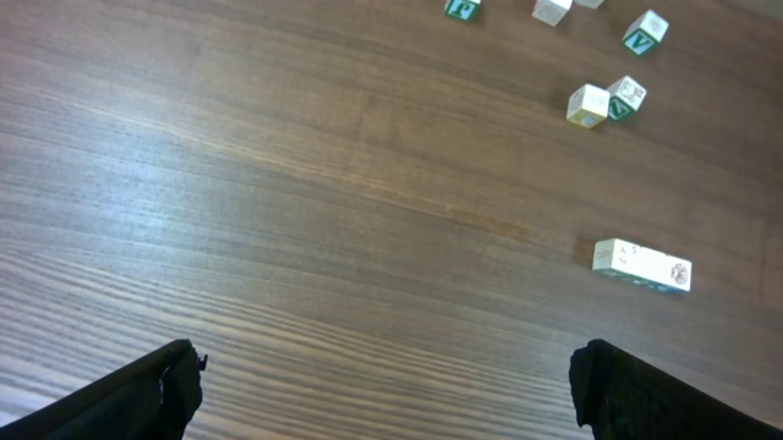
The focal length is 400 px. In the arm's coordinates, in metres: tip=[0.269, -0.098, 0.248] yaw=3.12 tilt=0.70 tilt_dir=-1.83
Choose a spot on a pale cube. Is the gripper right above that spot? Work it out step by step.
Pale cube: pixel (627, 91)
Spot straight below the gripper: (333, 323)
Gap right in the image ≈ 0.298 m
Gap up in the image ≈ 0.242 m
Image right, in the arm's axes = (cos(yaw), sin(yaw)) = (cos(3.12), sin(3.12)) = (-1.000, 0.022)
Image up, in the arm's axes = (-sin(yaw), cos(yaw)) = (-0.022, -1.000)
Move = gap right * image right + gap up * image up = 0.298 * (-1.000, 0.022) + 0.242 * (-0.022, -1.000) = (-0.303, -0.235) m
Goal = tip + move = (0.269, -0.098) + (-0.303, -0.235) = (-0.034, -0.333) m
Length of the move = sqrt((-0.303)^2 + (-0.235)^2) = 0.383 m
Lined up (within 0.02 m)? 0.383 >= 0.02, so no
